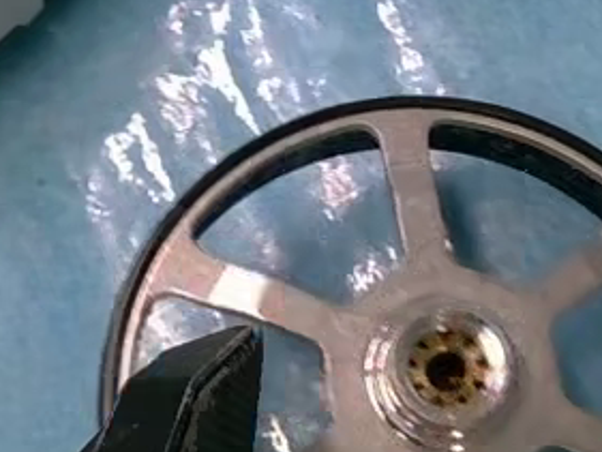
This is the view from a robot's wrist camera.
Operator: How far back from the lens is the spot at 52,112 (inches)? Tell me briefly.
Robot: In this image, the depth of the spot at 52,112 is roughly 6.4 inches.
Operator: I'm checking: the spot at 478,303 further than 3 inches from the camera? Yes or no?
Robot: yes
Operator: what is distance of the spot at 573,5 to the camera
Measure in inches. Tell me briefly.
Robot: The distance from the camera to the spot at 573,5 is 5.7 inches.
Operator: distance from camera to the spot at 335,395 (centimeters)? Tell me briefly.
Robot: In camera coordinates, the spot at 335,395 has a depth of 10.6 centimeters.
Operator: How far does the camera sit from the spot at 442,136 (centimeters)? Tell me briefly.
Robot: The spot at 442,136 appears at a camera distance of 11.9 centimeters.
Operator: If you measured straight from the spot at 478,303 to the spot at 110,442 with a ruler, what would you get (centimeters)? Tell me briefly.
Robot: The 3D distance between the spot at 478,303 and the spot at 110,442 comes to 5.3 centimeters.
